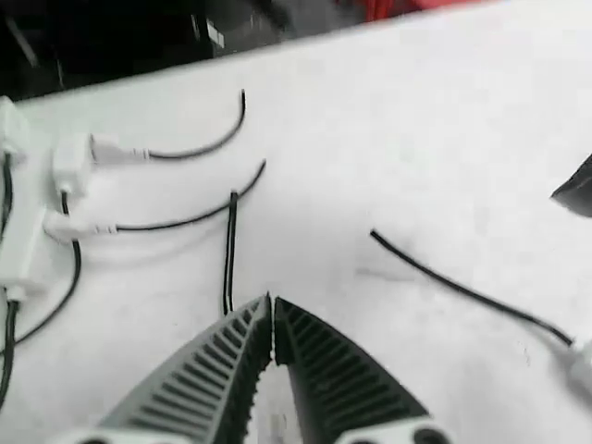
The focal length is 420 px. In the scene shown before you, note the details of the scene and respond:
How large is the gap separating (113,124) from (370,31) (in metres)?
0.242

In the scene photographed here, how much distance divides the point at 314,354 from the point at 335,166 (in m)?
0.229

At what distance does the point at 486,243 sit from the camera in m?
0.283

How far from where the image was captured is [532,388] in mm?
236

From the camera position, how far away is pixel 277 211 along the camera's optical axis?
0.297m

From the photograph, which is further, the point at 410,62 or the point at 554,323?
the point at 410,62

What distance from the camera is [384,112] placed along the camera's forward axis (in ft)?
1.127

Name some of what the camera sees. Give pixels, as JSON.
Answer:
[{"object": "loose black cord", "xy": [229, 251]}]

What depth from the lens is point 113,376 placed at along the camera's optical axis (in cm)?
24.4

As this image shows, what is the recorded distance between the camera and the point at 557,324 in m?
0.255

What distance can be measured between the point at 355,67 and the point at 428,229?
165 mm

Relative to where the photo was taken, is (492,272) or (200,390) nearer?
(200,390)

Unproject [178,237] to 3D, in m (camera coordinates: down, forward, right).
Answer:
(0.014, 0.287, -0.075)

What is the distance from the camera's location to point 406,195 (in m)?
0.304

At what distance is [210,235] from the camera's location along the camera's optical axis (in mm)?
287

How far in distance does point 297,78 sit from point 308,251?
163 millimetres

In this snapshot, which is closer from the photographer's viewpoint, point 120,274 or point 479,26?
point 120,274

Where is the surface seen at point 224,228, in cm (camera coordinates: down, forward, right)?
(0.8, 29.0, -4.4)
